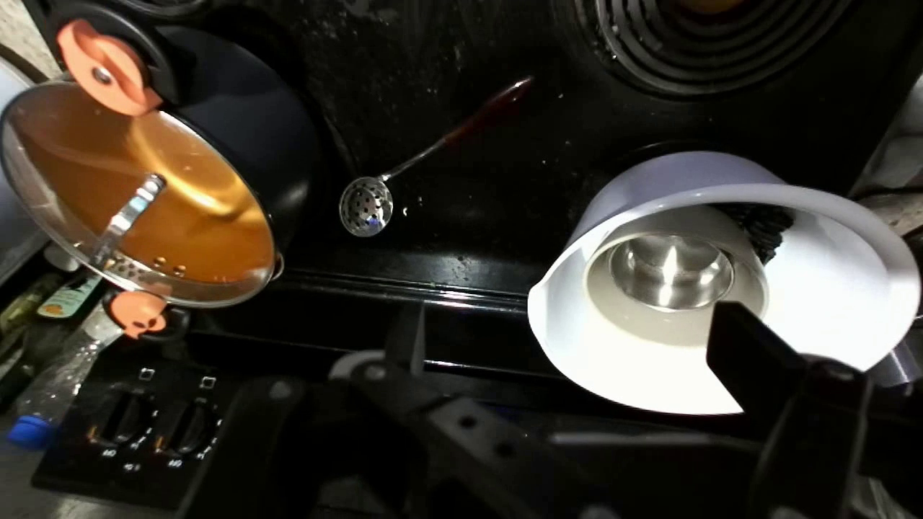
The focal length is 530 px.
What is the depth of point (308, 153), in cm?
50.3
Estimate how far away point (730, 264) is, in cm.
50.8
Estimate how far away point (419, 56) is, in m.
0.47
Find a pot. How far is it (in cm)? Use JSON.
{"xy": [184, 116], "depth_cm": 37.9}
